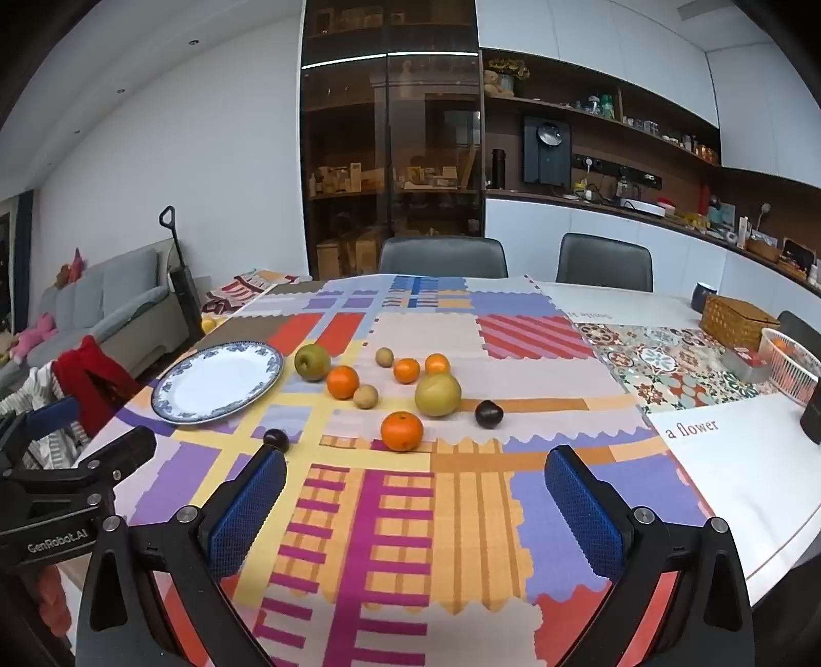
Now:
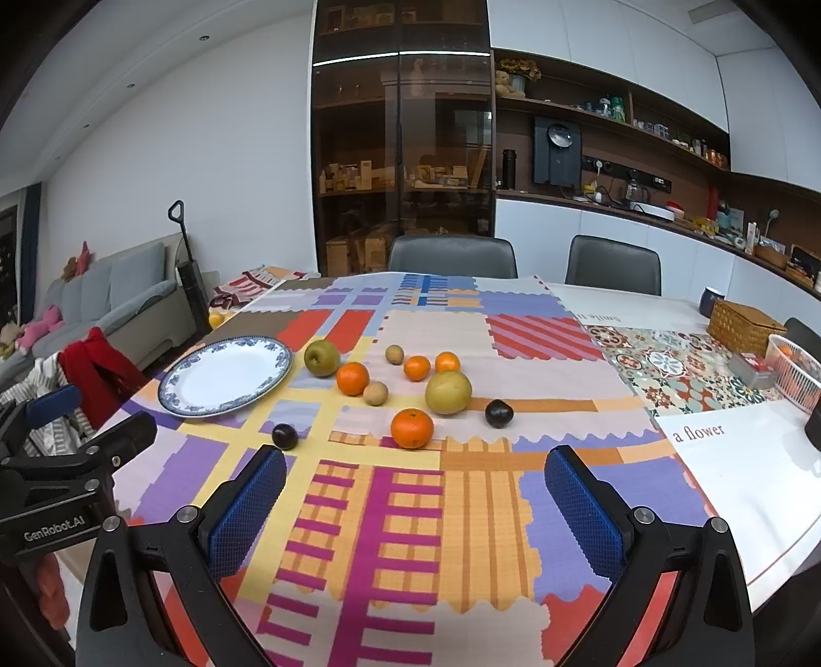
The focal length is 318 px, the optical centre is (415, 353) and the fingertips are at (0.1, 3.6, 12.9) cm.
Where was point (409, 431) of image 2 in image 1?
[399, 434]
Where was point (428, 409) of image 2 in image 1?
[417, 411]
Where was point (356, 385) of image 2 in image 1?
[346, 388]
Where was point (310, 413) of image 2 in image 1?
[301, 418]
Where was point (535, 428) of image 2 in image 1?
[526, 428]
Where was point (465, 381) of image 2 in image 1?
[454, 383]
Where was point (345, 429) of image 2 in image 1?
[336, 432]
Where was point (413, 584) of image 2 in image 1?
[405, 586]
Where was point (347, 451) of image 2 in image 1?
[337, 455]
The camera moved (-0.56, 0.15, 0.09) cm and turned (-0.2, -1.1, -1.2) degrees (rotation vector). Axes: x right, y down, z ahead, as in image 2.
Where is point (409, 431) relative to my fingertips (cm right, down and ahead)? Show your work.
In image 1: (399, 434)
Lens distortion: small
Corrected for the turn = (399, 434) rotated by (0.2, 1.1, 1.2) degrees = (403, 432)
Disparity in x = 403 - 409 = -6 px, too small to triangulate
Depth by eye: about 28.8 cm
Right of the camera = (x - centre x) * depth / focal length = (409 - 415) * 28.8 / 318 = -0.5 cm
Down from the camera = (y - centre y) * depth / focal length = (431 - 353) * 28.8 / 318 = 7.1 cm
Offset = (right, down, depth) - fingertips = (-0.5, 7.1, 28.8) - (0.1, 3.6, 12.9) = (-0.6, 3.5, 15.9) cm
Would the fingertips close on that exact spot? no
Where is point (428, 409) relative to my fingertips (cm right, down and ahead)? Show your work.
In image 1: (417, 411)
Lens distortion: small
Corrected for the turn = (417, 411) rotated by (0.2, 1.1, 1.2) degrees = (422, 410)
Disparity in x = 422 - 428 = -6 px, too small to triangulate
Depth by eye: about 35.3 cm
Right of the camera = (x - centre x) * depth / focal length = (428 - 415) * 35.3 / 318 = 1.4 cm
Down from the camera = (y - centre y) * depth / focal length = (409 - 353) * 35.3 / 318 = 6.2 cm
Offset = (right, down, depth) - fingertips = (1.4, 6.2, 35.3) - (0.1, 3.6, 12.9) = (1.3, 2.6, 22.4) cm
Would the fingertips close on that exact spot? no
